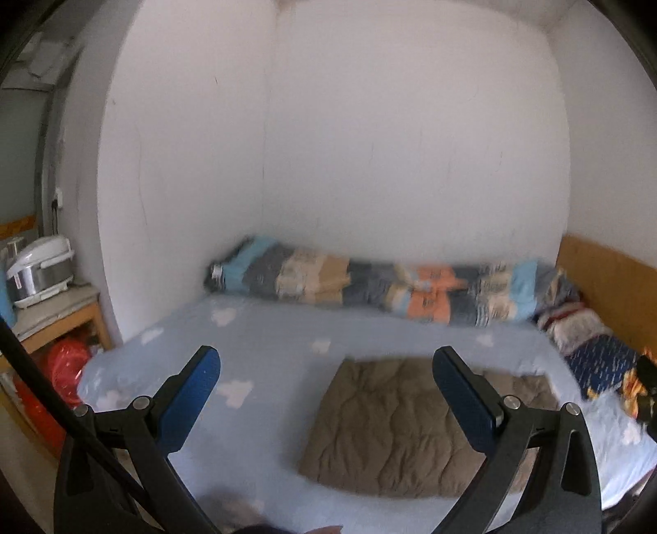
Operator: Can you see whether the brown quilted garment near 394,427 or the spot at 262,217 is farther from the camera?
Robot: The spot at 262,217.
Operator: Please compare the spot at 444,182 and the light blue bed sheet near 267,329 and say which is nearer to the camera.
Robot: The light blue bed sheet near 267,329.
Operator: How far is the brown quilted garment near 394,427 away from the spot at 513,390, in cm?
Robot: 28.3 cm.
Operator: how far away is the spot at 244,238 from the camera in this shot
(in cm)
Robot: 131.1 cm.
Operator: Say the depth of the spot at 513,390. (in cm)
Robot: 38.1 cm.
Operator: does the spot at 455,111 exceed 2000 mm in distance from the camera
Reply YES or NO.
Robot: NO.
